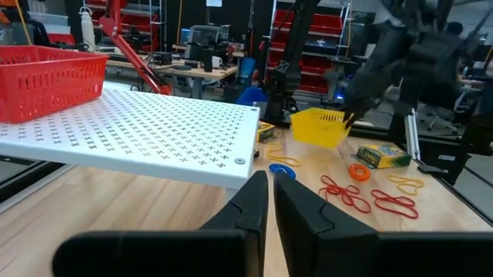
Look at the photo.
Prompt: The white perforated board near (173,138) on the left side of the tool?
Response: yes

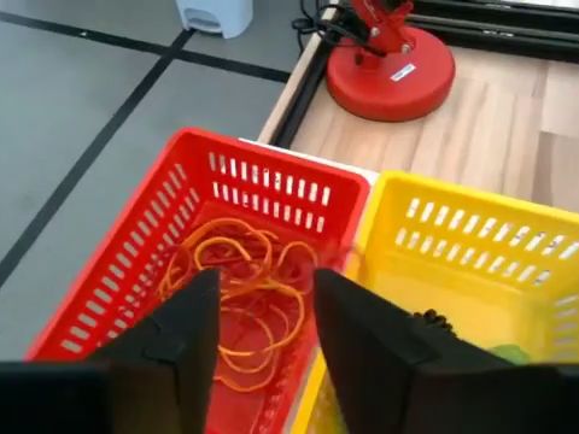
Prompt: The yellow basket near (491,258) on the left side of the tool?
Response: no

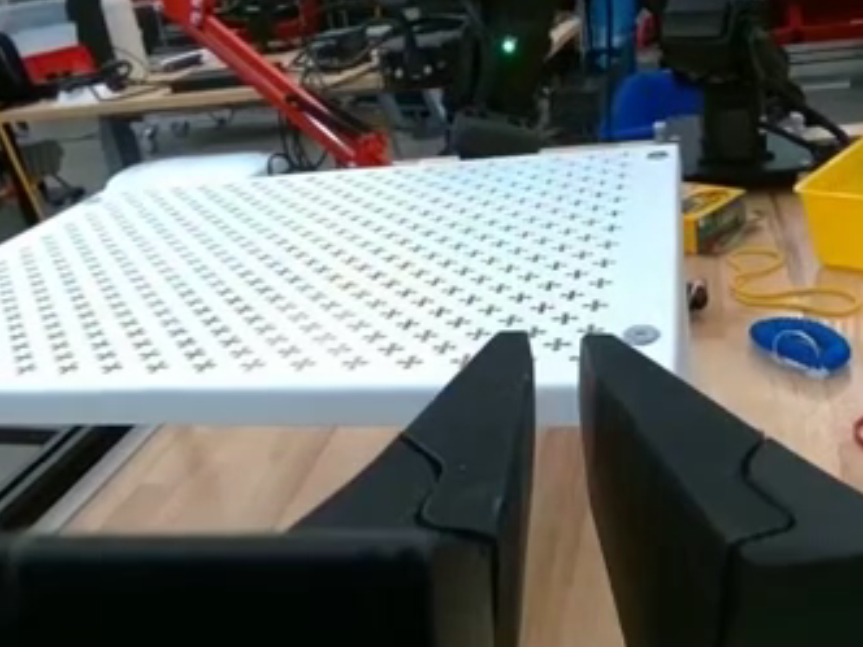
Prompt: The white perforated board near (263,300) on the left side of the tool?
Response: yes

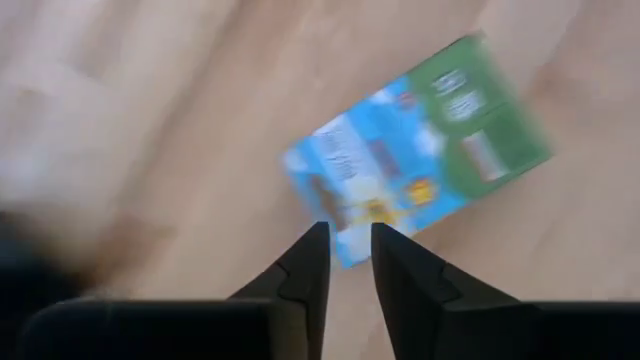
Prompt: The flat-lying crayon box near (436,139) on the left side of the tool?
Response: no

